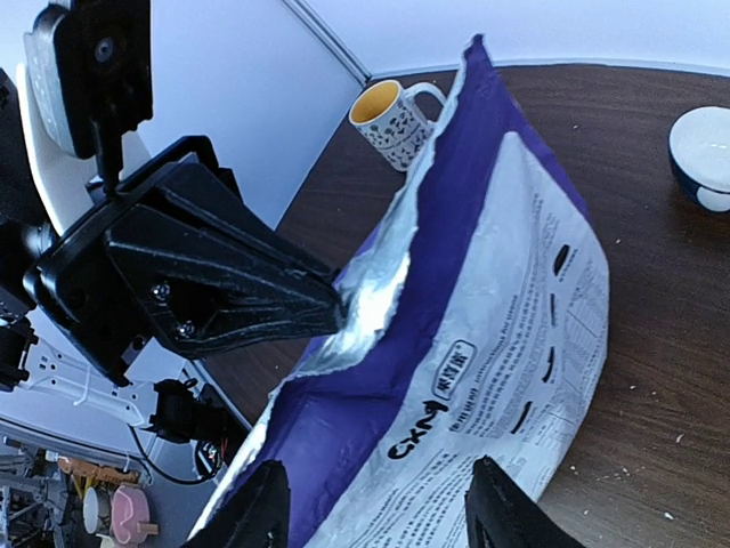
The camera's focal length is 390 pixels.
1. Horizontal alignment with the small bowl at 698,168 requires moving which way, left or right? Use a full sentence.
Relative to my fingers, the small bowl at 698,168 is on my right.
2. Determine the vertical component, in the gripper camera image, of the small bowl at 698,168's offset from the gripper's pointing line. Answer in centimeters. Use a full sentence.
In the gripper's frame, the small bowl at 698,168 sits relative to its pointing line, up or down, at 6.9 cm up.
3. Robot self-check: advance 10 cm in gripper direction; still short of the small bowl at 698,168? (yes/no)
yes
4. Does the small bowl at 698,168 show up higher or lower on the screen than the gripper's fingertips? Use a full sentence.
In the photo, the small bowl at 698,168 appears higher than the gripper's fingertips.
